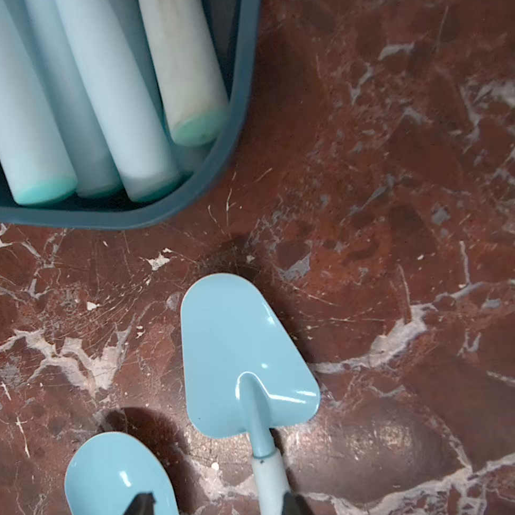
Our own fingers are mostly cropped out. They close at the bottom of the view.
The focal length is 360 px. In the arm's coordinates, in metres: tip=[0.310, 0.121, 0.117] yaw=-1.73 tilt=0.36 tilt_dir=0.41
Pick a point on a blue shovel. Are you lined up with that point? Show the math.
Blue shovel: at (115, 469)
Going straight down, the gripper lands at: (256, 370)
Error right in the picture ~ -0.085 m
Error up in the picture ~ -0.066 m
Picture right, in the arm's axes = (cos(yaw), sin(yaw)) = (cos(-1.73), sin(-1.73)) = (-0.159, -0.987)
Picture up, in the arm's axes = (-sin(yaw), cos(yaw)) = (0.987, -0.159)
Move = error right * picture right + error up * picture up = -0.085 * (-0.159, -0.987) + (-0.066) * (0.987, -0.159) = (-0.052, 0.094) m
New position = tip + move = (0.310, 0.121) + (-0.052, 0.094) = (0.258, 0.215) m
Length of the move = sqrt((-0.052)**2 + 0.094**2) = 0.107 m
Lined up (within 0.02 m)? 0.107 >= 0.02, so no
